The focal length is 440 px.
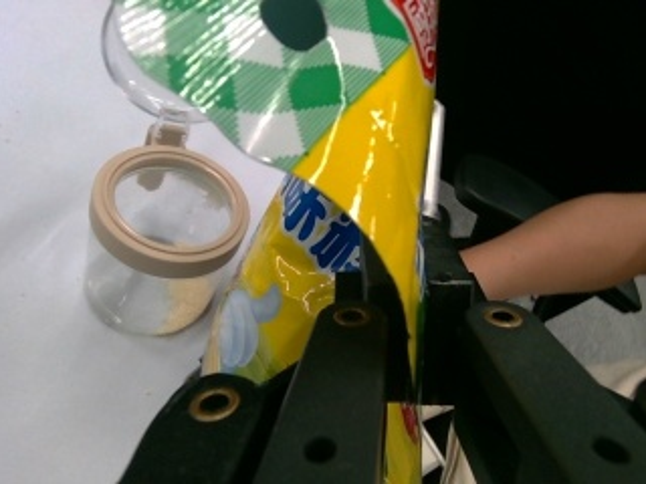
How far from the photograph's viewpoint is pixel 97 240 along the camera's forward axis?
248mm

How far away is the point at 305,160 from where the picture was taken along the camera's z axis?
2.56 inches

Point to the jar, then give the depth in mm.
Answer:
(164,251), 219 mm

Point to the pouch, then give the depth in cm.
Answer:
(352, 170), 6.7 cm

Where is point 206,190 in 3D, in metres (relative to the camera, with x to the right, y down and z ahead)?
(-0.069, -0.031, 0.270)

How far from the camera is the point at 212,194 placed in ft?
0.884

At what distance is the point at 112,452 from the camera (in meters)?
0.241

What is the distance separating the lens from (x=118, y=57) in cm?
22.2

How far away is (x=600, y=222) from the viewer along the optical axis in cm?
37.3

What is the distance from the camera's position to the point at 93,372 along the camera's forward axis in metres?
0.260

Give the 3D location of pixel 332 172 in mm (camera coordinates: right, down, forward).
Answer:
(1, -10, 66)

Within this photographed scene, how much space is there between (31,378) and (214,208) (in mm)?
133

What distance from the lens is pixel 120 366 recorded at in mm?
268

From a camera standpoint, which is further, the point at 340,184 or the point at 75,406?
the point at 75,406

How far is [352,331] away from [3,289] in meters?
0.272

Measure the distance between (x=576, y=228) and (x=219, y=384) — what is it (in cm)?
39.3

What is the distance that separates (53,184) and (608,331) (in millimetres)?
1952
